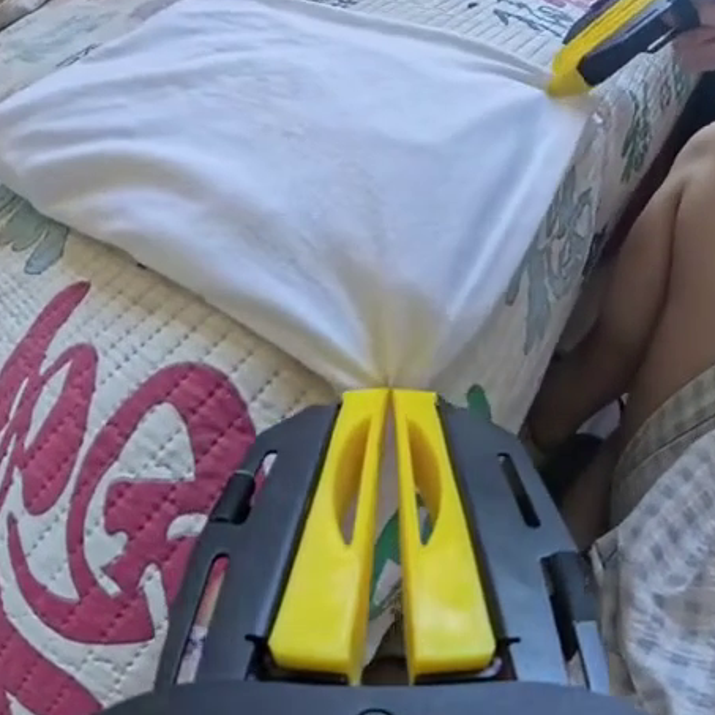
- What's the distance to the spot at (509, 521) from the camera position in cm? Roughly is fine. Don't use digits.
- Eight centimetres
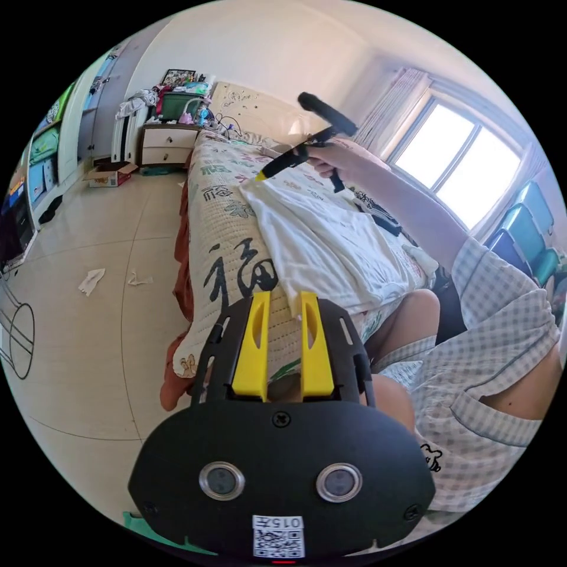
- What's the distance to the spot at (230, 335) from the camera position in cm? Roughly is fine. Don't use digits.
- Eight centimetres
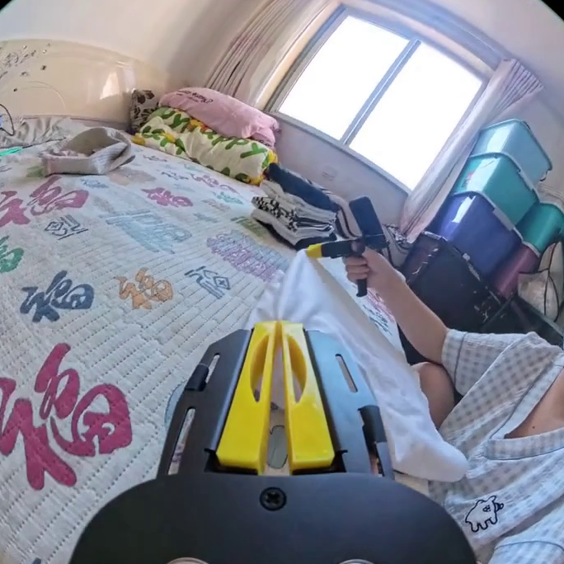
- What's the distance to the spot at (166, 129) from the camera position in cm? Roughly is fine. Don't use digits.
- One hundred eighteen centimetres
